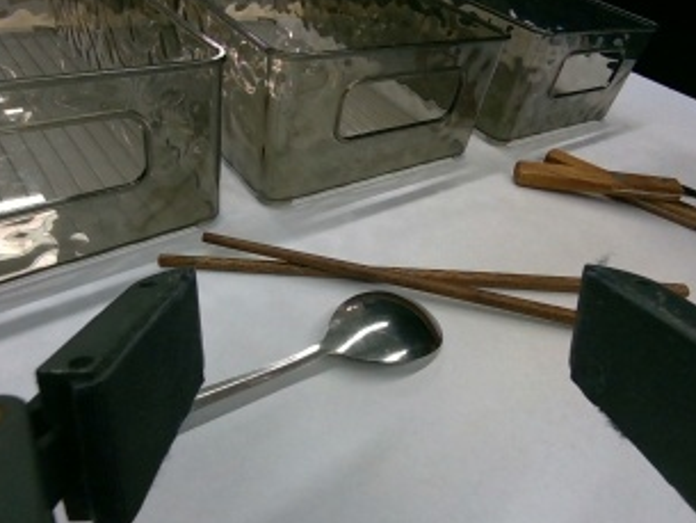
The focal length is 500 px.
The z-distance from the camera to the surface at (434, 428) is 170 mm.
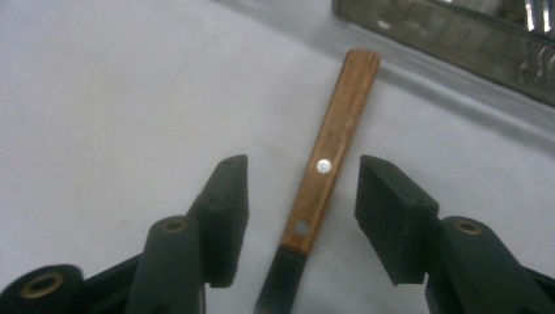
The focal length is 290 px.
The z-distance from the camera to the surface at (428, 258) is 69 mm.
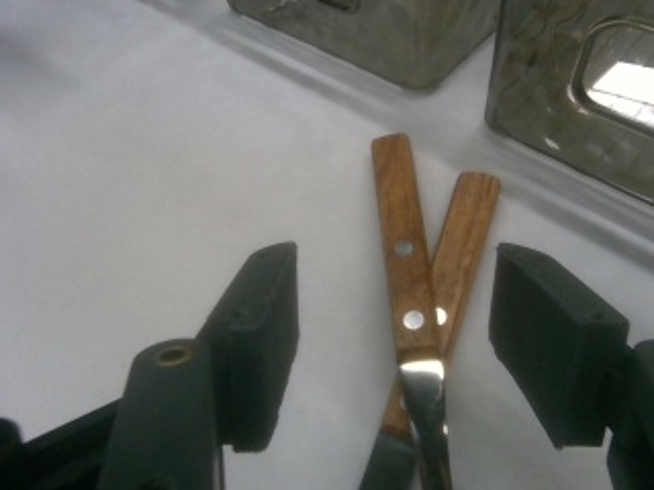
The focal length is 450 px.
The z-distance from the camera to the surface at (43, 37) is 291 mm.
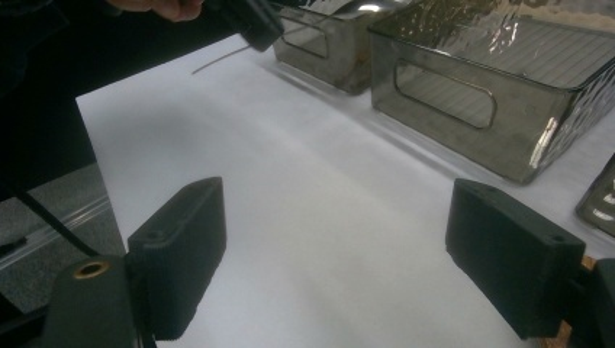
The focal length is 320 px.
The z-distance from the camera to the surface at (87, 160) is 1262 mm.
